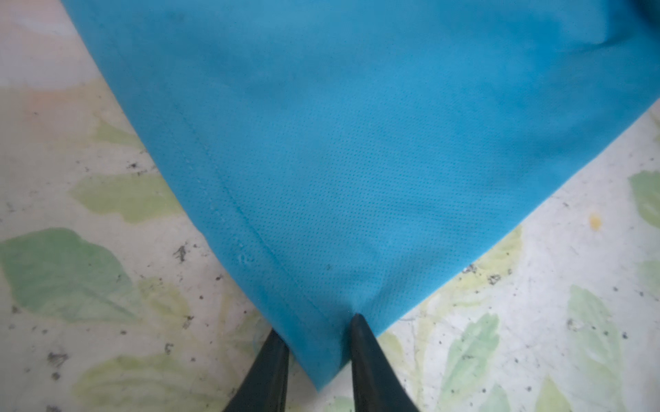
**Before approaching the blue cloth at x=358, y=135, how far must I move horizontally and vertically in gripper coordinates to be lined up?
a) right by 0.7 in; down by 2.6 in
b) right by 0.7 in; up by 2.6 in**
b)

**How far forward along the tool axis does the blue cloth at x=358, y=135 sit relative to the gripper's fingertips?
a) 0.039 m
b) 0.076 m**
a)

